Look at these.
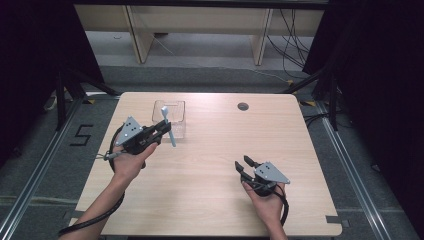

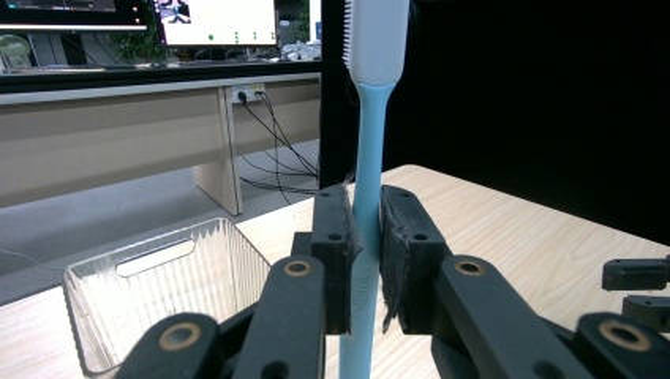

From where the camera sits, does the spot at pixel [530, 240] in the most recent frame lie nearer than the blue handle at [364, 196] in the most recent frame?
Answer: no
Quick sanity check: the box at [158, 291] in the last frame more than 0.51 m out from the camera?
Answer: no
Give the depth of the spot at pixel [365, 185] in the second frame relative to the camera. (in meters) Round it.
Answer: 0.1 m
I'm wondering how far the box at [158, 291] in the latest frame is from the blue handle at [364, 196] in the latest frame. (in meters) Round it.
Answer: 0.2 m
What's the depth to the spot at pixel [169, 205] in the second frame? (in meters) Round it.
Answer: 1.9 m
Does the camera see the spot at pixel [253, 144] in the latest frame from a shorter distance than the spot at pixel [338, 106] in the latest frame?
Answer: no
